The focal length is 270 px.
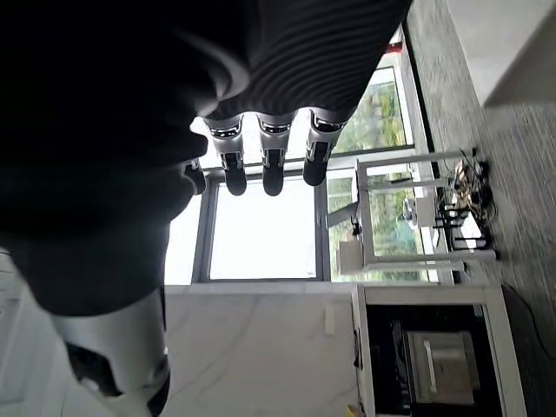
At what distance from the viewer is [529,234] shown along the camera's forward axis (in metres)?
1.151

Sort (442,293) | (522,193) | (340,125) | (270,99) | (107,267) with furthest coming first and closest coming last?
1. (442,293)
2. (522,193)
3. (340,125)
4. (270,99)
5. (107,267)

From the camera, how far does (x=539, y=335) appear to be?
1109mm

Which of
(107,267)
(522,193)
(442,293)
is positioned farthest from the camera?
(442,293)

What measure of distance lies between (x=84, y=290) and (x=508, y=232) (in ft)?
5.583

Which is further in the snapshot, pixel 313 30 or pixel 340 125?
pixel 340 125

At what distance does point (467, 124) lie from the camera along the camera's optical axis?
1541 millimetres

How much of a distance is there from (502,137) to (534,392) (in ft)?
3.712

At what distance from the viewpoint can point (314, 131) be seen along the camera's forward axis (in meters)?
0.132

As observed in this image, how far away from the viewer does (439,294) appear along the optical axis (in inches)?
59.29

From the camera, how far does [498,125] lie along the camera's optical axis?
129.6cm

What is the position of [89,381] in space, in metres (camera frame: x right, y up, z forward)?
(-0.041, -0.037, 0.064)

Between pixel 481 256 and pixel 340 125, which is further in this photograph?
pixel 481 256

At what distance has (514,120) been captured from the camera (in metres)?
1.186

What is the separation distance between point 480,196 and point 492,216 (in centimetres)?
13.8

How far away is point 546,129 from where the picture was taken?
1.026 meters

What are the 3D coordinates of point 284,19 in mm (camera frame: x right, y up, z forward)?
(5, 47, 63)

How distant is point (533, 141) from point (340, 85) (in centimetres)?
149.9

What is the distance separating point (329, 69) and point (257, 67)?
21 millimetres

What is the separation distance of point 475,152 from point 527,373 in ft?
3.593

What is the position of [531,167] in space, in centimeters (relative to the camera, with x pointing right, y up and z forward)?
(110.4, 23.8, 111.7)

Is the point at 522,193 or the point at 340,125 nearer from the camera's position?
the point at 340,125

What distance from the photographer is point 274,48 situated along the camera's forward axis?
7.0 centimetres
